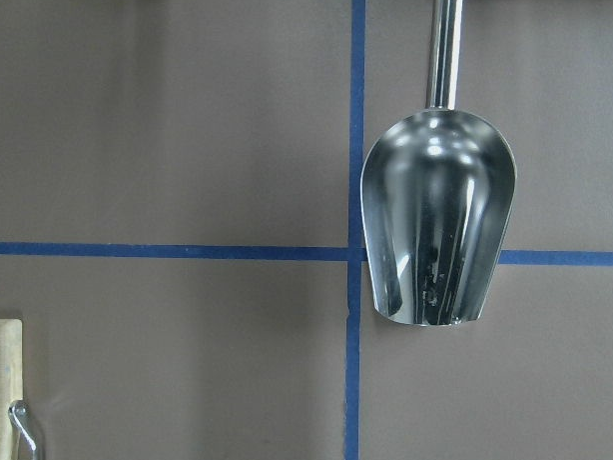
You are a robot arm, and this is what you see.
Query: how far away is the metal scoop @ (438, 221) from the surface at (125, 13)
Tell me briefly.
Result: Roughly 29.0cm.
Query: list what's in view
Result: metal scoop, blue lines, grey-brown surface, pale strip, curved metal piece
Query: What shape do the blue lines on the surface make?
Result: a cross
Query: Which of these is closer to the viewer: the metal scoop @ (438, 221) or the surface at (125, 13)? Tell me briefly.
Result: The metal scoop @ (438, 221), by the look of it.
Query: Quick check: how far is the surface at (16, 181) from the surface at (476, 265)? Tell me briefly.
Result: Approximately 35.6cm.
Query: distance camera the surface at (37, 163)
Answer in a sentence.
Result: It's 36.8cm away.
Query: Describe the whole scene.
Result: A shiny metal scoop lies on a grey-brown surface, right of centre, with its handle pointing toward the top of the image. Two blue lines cross the surface, one vertical and one horizontal. At the lower left edge, a pale strip and a curved metal piece are partly in view.
